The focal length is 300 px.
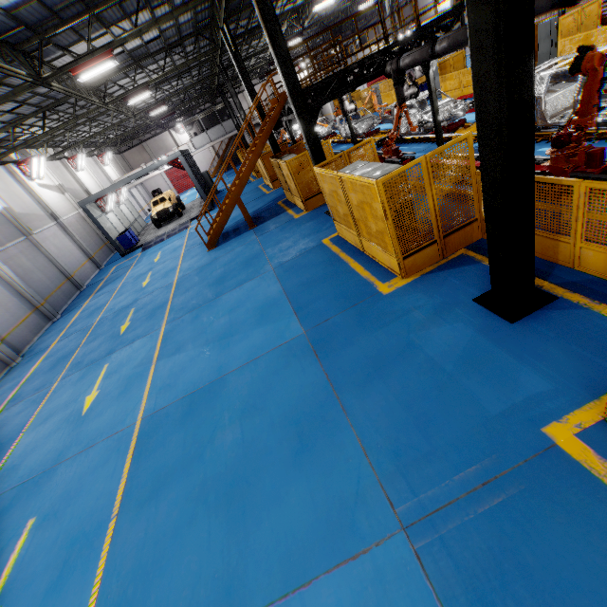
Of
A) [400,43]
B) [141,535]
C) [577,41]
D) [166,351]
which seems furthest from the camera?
[577,41]

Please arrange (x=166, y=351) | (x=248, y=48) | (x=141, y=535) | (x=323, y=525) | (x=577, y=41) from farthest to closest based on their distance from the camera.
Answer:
(x=248, y=48) → (x=577, y=41) → (x=166, y=351) → (x=141, y=535) → (x=323, y=525)

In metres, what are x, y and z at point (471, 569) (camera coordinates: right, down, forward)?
(1.56, 2.46, 2.81)

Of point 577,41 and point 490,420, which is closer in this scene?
point 490,420

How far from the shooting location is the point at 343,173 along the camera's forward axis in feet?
22.9

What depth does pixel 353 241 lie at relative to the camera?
8.95 metres

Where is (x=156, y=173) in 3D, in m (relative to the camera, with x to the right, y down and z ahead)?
(-17.12, -15.24, 35.47)

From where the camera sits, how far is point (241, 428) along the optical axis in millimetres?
5250

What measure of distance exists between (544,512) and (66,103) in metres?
26.4

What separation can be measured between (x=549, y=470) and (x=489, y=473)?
554 millimetres

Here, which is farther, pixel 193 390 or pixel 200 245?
pixel 200 245

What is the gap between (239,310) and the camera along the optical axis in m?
8.70

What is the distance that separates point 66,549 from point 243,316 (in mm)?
5422

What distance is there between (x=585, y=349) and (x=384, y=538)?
3.47 meters

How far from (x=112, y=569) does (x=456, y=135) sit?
16383mm

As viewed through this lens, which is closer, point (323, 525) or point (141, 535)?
point (323, 525)

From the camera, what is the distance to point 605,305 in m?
4.32

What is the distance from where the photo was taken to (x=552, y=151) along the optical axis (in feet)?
22.7

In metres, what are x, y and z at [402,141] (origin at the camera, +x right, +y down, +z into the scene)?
(5.31, -8.67, 16.27)

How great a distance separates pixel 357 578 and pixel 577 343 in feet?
13.0

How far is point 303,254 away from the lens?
1000 centimetres

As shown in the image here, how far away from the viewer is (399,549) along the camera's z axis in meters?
3.13

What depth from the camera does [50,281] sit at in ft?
58.0
